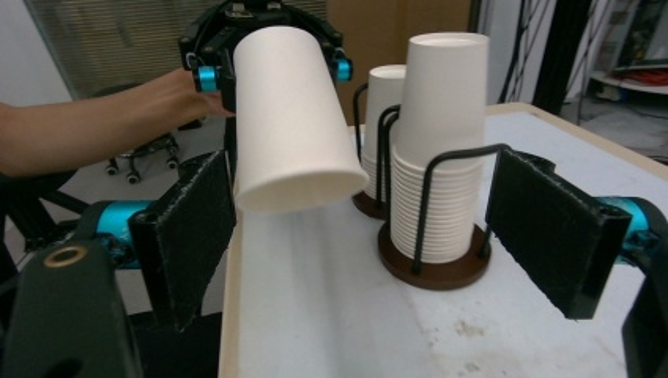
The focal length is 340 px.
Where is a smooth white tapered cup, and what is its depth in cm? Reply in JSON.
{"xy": [293, 77], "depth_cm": 17.4}
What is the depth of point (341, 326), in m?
0.272
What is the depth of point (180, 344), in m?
0.398
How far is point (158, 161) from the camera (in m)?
2.095
